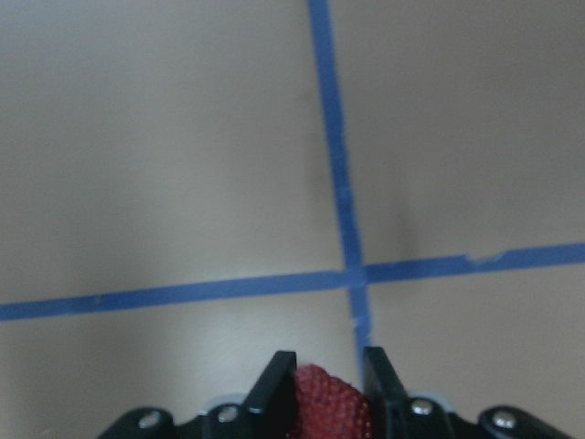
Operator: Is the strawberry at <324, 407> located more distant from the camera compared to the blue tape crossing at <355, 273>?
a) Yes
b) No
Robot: b
